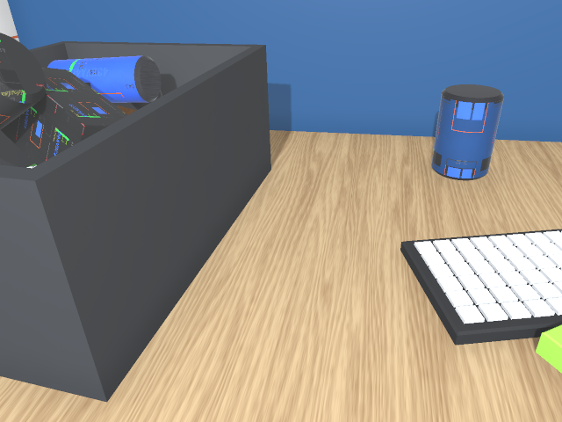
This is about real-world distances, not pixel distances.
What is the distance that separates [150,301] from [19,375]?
0.104 meters

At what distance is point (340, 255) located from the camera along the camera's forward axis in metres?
0.461

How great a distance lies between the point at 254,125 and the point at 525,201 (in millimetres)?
340

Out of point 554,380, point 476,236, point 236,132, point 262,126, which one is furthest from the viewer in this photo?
point 262,126

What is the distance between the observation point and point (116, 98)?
53.9 cm

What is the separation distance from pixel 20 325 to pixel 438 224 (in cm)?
40.9

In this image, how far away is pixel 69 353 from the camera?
299mm

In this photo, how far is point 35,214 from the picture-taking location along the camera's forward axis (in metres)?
0.244

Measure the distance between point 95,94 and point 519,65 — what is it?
585mm

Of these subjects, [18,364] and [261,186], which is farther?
[261,186]

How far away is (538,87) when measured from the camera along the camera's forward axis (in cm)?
67.7

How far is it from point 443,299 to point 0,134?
525 millimetres

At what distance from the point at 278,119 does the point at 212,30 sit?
0.177 m

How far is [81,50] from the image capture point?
24.58 inches

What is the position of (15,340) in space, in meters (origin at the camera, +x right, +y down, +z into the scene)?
(-0.181, 0.088, 0.309)

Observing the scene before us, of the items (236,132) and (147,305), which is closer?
(147,305)

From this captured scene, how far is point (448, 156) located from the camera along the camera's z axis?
592 millimetres

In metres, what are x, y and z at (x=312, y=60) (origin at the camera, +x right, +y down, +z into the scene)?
(0.050, -0.240, 0.724)

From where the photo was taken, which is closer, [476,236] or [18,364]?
[18,364]

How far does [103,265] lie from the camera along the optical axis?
0.966 ft

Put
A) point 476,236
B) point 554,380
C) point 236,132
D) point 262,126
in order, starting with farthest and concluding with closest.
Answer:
point 262,126 > point 236,132 > point 476,236 > point 554,380

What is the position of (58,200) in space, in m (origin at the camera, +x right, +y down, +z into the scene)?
(-0.122, -0.006, 0.250)

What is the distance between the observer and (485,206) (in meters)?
0.540
